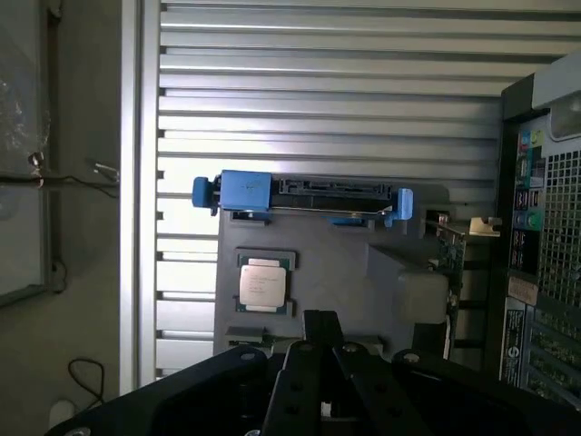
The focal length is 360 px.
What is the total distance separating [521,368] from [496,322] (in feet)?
0.151

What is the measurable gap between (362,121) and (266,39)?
0.402 feet

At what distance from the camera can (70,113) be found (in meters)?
1.208

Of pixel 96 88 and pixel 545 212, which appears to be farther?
pixel 96 88

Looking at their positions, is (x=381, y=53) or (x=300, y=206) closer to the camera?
(x=300, y=206)

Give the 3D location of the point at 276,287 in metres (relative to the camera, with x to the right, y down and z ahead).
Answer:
(-0.012, 0.060, 0.330)

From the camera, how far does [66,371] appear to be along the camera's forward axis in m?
1.267

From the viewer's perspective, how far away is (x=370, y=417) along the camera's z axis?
73 millimetres

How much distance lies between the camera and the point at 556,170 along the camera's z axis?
0.885ft

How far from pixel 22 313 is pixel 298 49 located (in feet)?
4.643

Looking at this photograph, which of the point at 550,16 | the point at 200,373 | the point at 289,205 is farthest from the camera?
the point at 550,16

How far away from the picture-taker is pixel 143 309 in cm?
35.8

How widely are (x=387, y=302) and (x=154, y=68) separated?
320mm

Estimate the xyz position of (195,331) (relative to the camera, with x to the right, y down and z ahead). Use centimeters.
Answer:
(-9.4, 10.9, 35.8)

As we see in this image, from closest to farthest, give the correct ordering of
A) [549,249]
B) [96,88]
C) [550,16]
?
[549,249]
[550,16]
[96,88]

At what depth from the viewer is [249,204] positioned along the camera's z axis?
18.6cm

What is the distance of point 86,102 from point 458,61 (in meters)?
1.241

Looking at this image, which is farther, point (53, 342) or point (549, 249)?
point (53, 342)

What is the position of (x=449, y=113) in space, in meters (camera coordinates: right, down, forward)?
(0.154, -0.105, 0.342)

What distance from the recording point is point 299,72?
345 mm

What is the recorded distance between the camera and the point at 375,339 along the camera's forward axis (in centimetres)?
33.6

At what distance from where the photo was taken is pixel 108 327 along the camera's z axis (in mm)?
1249

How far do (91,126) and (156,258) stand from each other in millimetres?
1071
